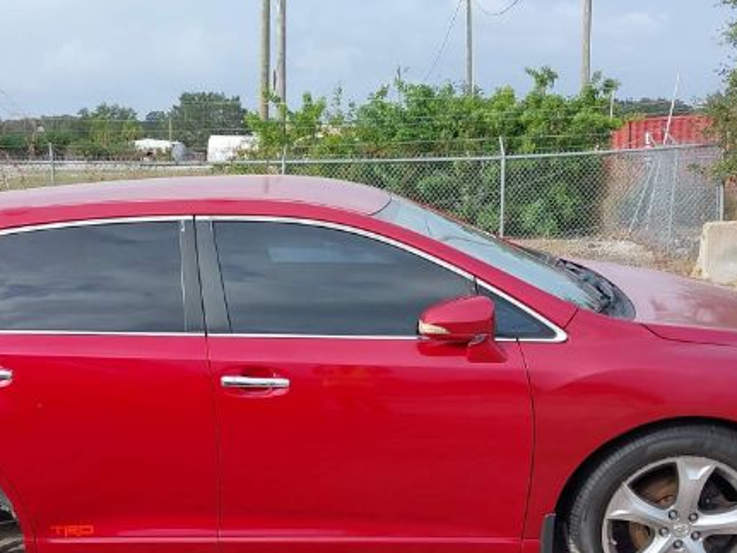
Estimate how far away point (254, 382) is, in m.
4.133
